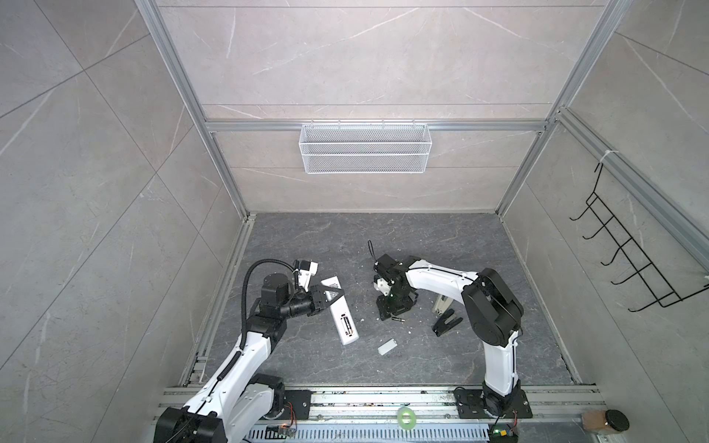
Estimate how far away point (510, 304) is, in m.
0.539
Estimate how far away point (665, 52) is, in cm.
60.4
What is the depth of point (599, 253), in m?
0.776
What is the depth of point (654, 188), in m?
0.614
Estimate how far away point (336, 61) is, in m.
0.795
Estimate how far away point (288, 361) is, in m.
0.826
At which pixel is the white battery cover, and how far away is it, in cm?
(386, 347), 84.9 cm
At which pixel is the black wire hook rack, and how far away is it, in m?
(645, 271), 0.642 m
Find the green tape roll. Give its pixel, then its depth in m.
(406, 409), 0.745 m
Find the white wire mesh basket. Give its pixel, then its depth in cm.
(319, 153), 95.2 cm
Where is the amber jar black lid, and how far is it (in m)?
(602, 422), 0.667 m
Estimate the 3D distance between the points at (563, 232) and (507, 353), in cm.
58.9
